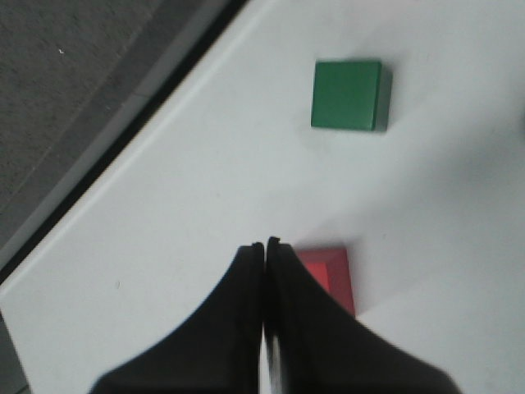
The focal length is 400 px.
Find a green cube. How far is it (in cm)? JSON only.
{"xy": [350, 89], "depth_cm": 28.8}
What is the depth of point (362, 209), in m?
0.338
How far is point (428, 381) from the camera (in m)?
0.051
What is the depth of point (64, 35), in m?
0.361
